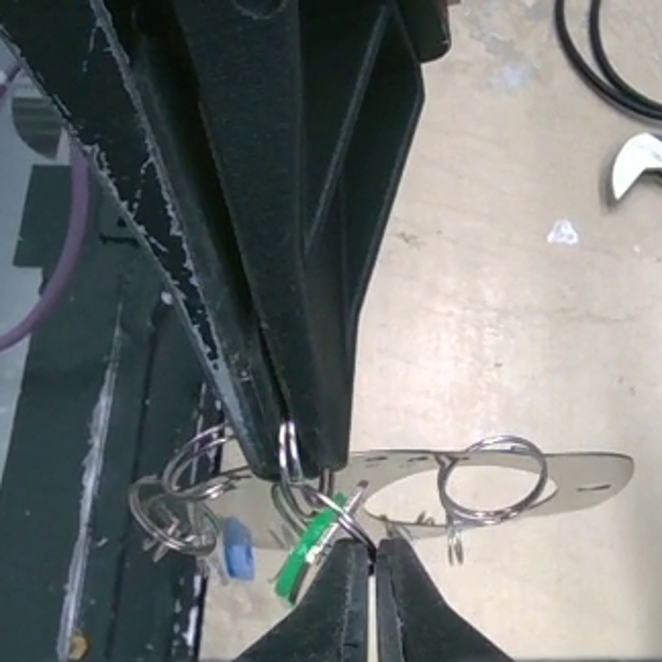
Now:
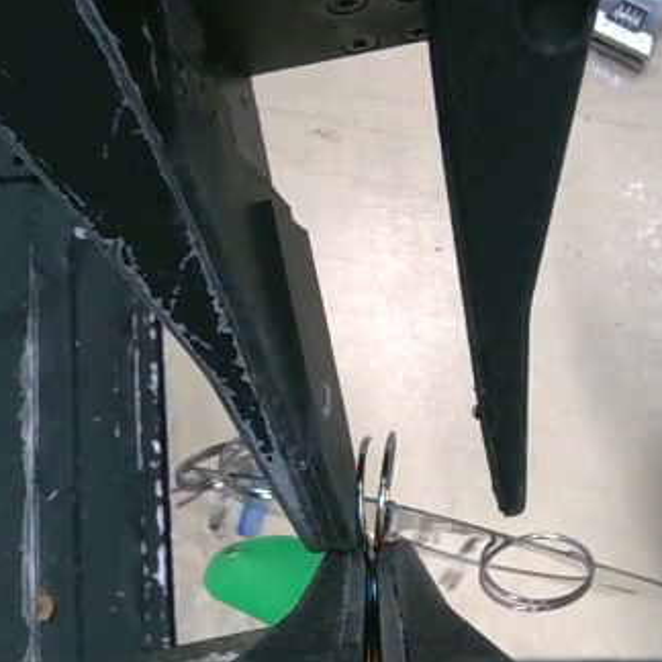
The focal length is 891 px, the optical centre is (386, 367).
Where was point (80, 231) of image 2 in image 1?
[165, 293]
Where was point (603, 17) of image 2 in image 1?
out of view
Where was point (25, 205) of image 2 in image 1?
[121, 265]
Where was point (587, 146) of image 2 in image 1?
[655, 286]
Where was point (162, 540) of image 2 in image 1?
[196, 602]
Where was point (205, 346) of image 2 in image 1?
moved
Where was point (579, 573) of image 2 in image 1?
out of view
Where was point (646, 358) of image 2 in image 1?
out of view
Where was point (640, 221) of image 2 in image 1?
out of view
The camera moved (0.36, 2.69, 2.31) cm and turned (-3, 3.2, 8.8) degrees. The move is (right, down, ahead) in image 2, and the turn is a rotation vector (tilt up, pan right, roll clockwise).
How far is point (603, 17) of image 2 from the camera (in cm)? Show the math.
Same point in image 1: out of view, so can't triangulate
Estimated depth ~ 48.0 cm
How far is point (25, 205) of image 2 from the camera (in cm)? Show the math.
Same point in image 1: (121, 265)
Lens distortion: small
Without the rotation = (121, 265) rotated by (3, -3.2, -8.8) degrees = (48, 262)
Parallax in y = 262 - 205 = 57 px
Pixels from centre = 262 - 367 = -105 px
Depth = (focal length * move down - pixels from centre * move ahead) / parallax = (891 * 2.69 - (-105) * 2.31) / 57 = (2396.79 - (-242.55)) / 57 = 2639.34 / 57 = 46.3 cm
